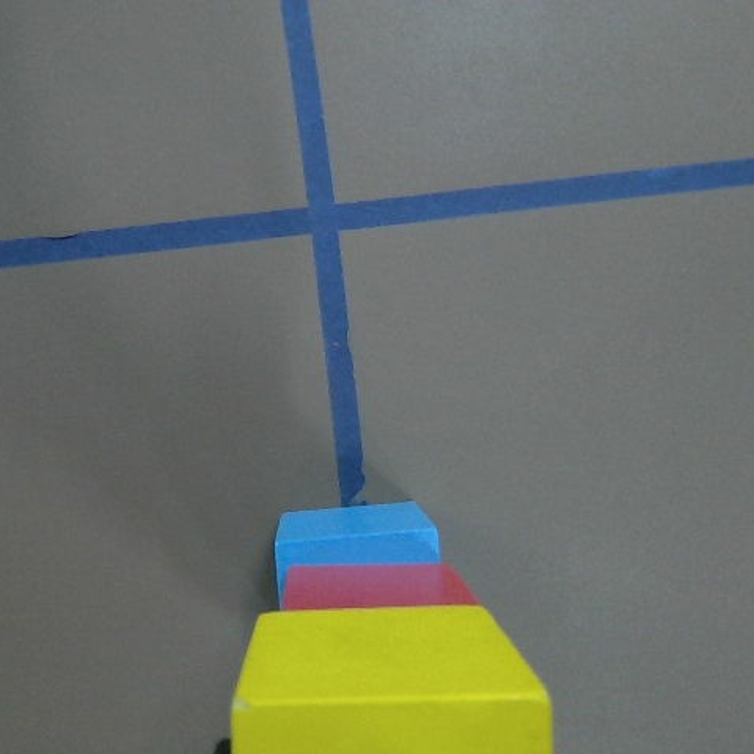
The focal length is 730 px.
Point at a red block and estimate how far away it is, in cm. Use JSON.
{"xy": [316, 588], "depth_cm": 19.7}
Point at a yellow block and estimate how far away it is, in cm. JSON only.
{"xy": [379, 679], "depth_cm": 13.1}
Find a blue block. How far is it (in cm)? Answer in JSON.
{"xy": [393, 533], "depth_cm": 22.1}
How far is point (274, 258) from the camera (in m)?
0.27
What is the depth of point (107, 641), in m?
0.27
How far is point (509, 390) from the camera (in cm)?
27.1
